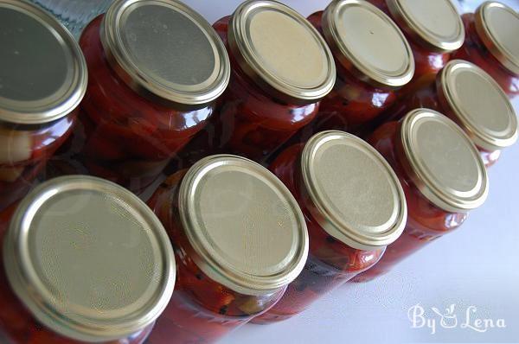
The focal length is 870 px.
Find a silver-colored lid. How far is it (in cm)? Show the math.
Location: (243, 225)
Edges: (196, 162), (286, 283)
Apparent size = sqrt((286 - 196)**2 + (283 - 162)**2) = 151 px
Real size ~ 8.5 cm
Depth = focal length * real size / apparent size = 870 * 8.5 / 151 = 49.0 cm
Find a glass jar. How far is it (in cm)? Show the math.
Location: (337, 213)
Edges: (299, 312), (355, 137)
Apparent size = sqrt((355 - 299)**2 + (312 - 137)**2) = 184 px
Real size ~ 11.6 cm
Depth = focal length * real size / apparent size = 870 * 11.6 / 184 = 54.8 cm
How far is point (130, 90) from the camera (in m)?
0.492
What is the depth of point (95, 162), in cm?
53.2
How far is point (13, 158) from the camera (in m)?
0.462
